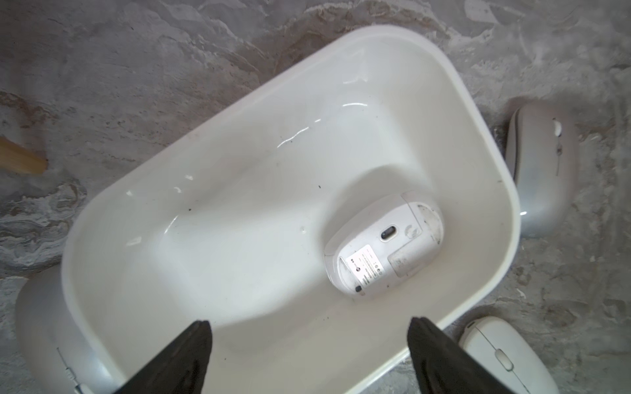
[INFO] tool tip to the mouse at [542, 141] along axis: 12 cm
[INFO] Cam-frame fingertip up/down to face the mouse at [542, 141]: Up
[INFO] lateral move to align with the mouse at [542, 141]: Right by 19 cm
